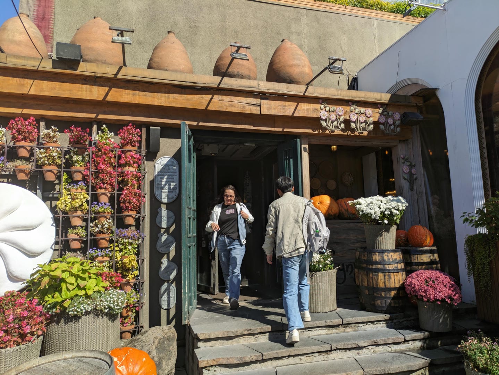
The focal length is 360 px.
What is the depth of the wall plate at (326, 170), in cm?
685.0
